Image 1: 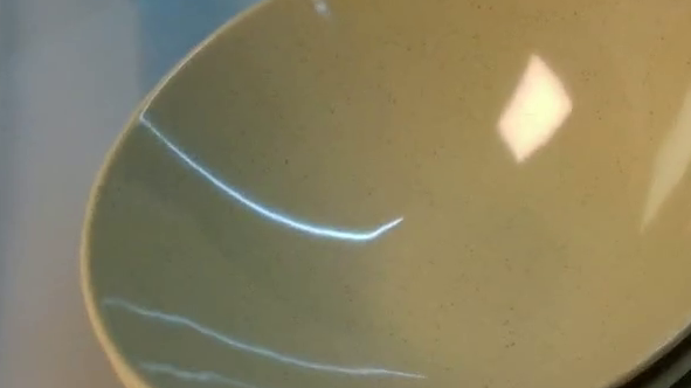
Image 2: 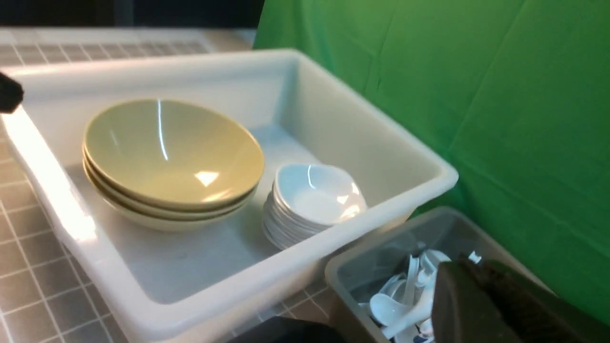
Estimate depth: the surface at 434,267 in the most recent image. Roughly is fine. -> Roughly 0.65 metres
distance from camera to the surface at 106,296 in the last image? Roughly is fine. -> Roughly 0.35 metres
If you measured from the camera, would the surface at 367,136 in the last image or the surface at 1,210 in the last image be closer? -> The surface at 1,210 in the last image
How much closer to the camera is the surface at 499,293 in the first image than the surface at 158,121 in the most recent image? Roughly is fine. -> 0.25 metres
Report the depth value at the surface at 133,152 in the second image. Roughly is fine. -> Roughly 0.60 metres
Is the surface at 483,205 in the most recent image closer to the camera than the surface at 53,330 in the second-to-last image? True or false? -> False
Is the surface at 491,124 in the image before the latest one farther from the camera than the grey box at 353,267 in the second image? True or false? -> False
